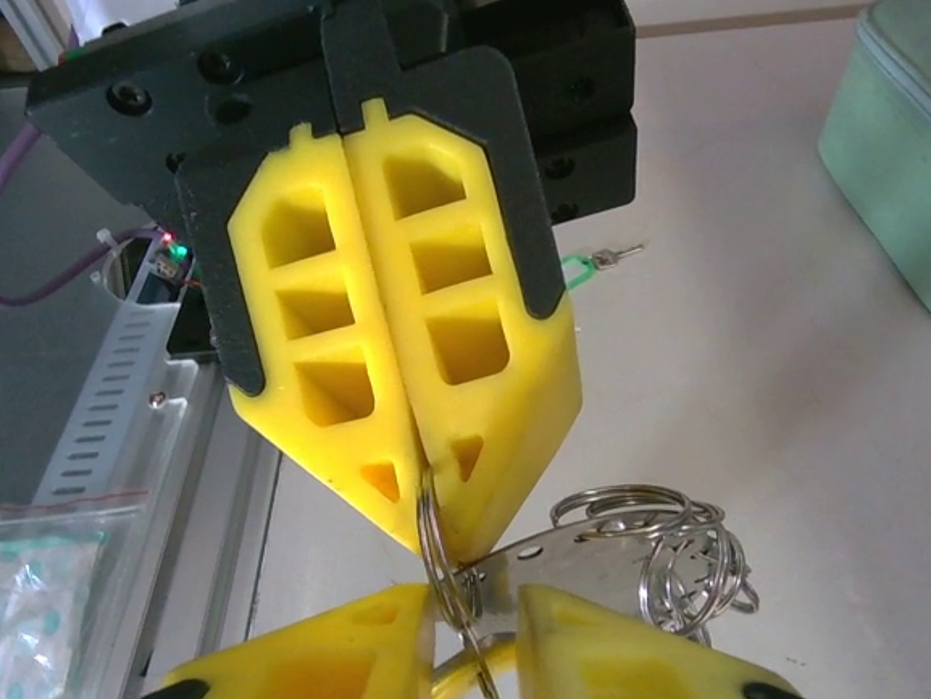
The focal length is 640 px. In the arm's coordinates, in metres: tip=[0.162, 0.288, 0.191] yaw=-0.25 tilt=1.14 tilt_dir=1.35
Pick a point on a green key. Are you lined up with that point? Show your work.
Green key: at (580, 268)
Spot straight below the gripper: (477, 614)
Error right in the picture ~ 0.054 m
Error up in the picture ~ 0.276 m
Picture right, in the arm's axes = (cos(yaw), sin(yaw)) = (cos(-0.25), sin(-0.25)) = (0.969, -0.247)
Picture up, in the arm's axes = (-sin(yaw), cos(yaw)) = (0.247, 0.969)
Move = error right * picture right + error up * picture up = 0.054 * (0.969, -0.247) + 0.276 * (0.247, 0.969) = (0.120, 0.254) m
New position = tip + move = (0.162, 0.288) + (0.120, 0.254) = (0.282, 0.542) m
Distance to move = sqrt(0.120**2 + 0.254**2) = 0.281 m
Lined up (within 0.02 m)? 0.281 >= 0.02, so no
